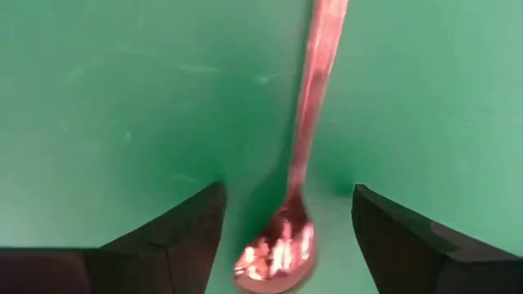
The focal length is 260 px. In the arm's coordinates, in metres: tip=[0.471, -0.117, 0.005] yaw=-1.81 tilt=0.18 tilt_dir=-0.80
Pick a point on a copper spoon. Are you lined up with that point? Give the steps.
Copper spoon: at (281, 244)
Going straight down, the gripper lands at: (287, 191)
Error right in the image ≈ -0.003 m
Error up in the image ≈ -0.023 m
Image right, in the arm's axes = (cos(yaw), sin(yaw)) = (cos(-1.81), sin(-1.81)) = (-0.237, -0.972)
Image up, in the arm's axes = (-sin(yaw), cos(yaw)) = (0.972, -0.237)
Move = error right × image right + error up × image up = -0.003 × (-0.237, -0.972) + (-0.023) × (0.972, -0.237) = (-0.022, 0.008) m
Goal = tip + move = (0.471, -0.117) + (-0.022, 0.008) = (0.449, -0.109) m
Length of the move = √((-0.022)² + 0.008²) = 0.023 m
Lined up (within 0.02 m)? 0.023 ≥ 0.02, so no
